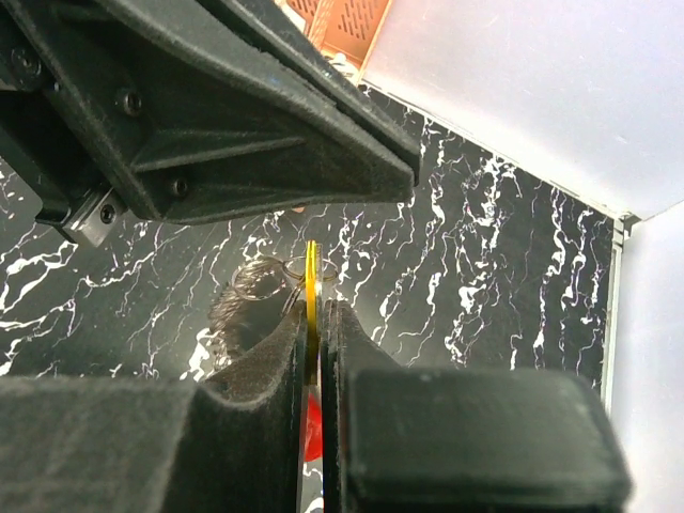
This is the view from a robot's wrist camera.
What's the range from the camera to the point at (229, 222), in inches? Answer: 21.4 in
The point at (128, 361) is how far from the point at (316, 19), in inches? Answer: 18.9 in
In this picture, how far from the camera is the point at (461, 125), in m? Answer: 0.736 m
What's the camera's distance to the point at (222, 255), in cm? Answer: 52.3 cm
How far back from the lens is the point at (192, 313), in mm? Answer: 486 mm
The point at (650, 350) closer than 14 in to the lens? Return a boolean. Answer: false
